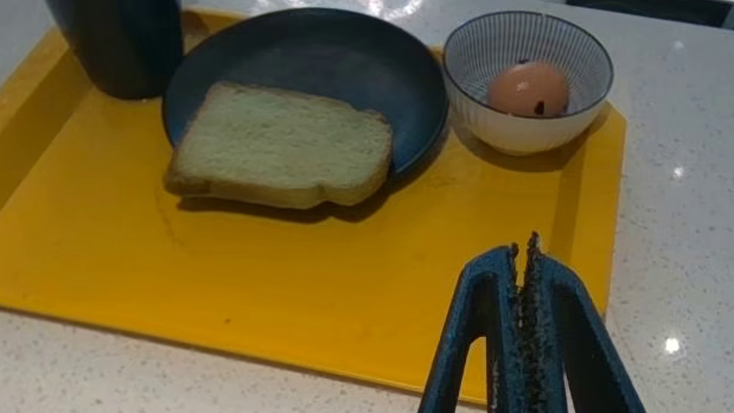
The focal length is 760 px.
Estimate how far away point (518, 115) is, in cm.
47.7
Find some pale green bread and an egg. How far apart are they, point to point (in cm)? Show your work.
Pale green bread: pixel (279, 147), depth ≈ 49.4 cm
Egg: pixel (527, 94), depth ≈ 52.2 cm
Difference in the image plane ≈ 17.0 cm
Depth difference = 52.2 − 49.4 = 2.8 cm
Straight-line distance = √(difference in the image plane² + depth difference²) = √(17.0² + 2.8²) = 17.2 cm
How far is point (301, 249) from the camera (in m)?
0.485
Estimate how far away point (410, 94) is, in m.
0.556
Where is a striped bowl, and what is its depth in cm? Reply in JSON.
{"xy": [505, 37], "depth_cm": 54.1}
